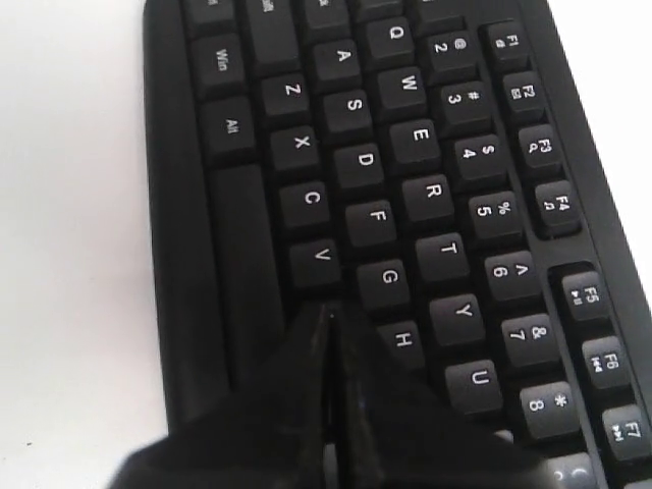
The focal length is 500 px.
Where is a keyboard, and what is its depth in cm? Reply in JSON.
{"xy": [390, 155], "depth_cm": 16.3}
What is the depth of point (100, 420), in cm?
16.0
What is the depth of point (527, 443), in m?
0.142
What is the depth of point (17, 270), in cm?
17.2
